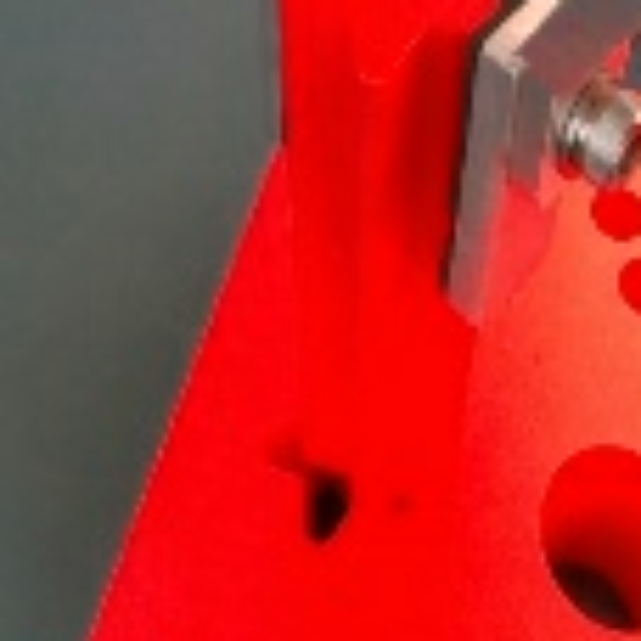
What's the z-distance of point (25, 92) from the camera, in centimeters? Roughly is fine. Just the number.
34
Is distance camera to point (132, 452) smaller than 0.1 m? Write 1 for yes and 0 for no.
0
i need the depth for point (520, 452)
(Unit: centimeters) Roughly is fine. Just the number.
21
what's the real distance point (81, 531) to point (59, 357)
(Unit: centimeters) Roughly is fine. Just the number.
5
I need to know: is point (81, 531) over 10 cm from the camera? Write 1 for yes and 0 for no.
1
